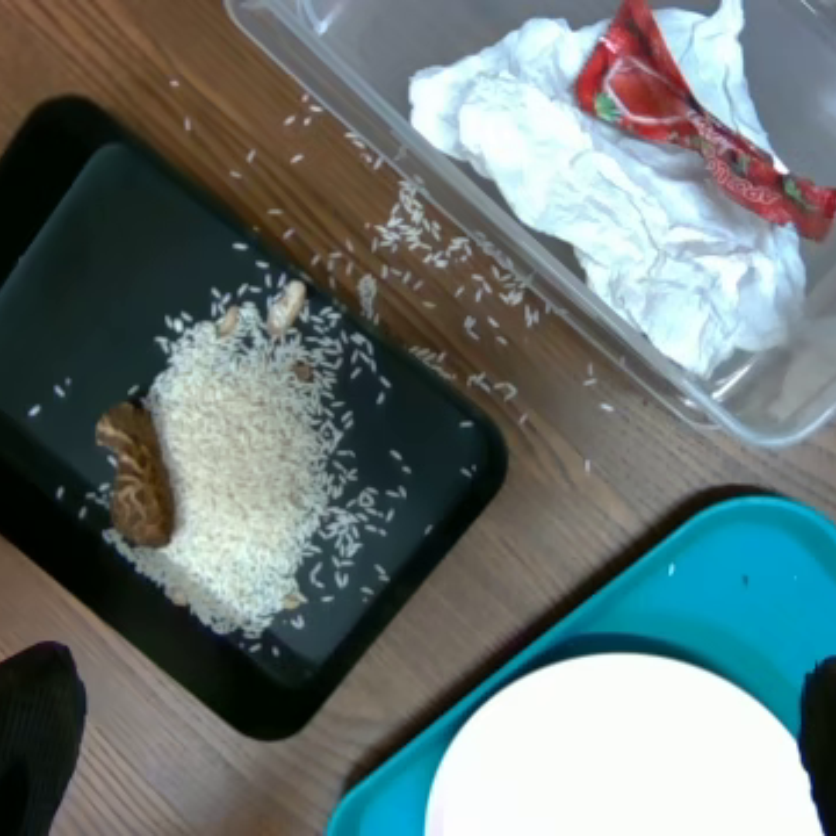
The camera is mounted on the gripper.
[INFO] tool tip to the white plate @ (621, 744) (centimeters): 30.4
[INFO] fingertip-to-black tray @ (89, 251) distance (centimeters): 35.3
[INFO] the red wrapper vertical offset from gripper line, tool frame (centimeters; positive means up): 5.6
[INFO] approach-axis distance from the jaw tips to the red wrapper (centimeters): 27.4
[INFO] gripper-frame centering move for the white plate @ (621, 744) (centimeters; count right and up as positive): [8.3, -22.6]
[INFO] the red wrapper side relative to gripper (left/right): right
